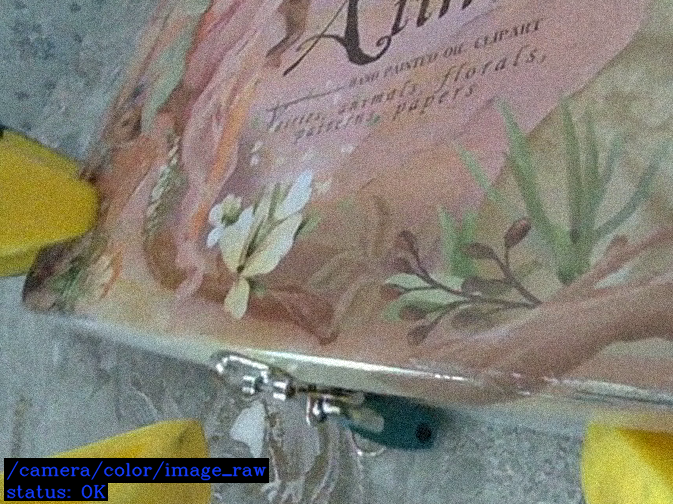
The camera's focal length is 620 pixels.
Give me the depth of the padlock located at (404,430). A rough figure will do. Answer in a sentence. The camera depth at the padlock located at (404,430) is 166 millimeters.
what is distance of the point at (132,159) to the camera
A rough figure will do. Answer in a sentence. From where the picture was taken, the point at (132,159) is about 194 millimeters away.
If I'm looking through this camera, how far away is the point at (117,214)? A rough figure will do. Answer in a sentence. The distance from the camera to the point at (117,214) is 185 millimeters.
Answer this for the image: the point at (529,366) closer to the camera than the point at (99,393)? Yes.
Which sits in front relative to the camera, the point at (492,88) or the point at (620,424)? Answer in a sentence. The nearer to the camera, of the point at (492,88) and the point at (620,424), is the point at (620,424).
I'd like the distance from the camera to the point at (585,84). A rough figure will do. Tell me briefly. The camera depth at the point at (585,84) is 84 millimeters.
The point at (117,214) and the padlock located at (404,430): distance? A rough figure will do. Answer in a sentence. From the point at (117,214) to the padlock located at (404,430) it is 103 millimeters.
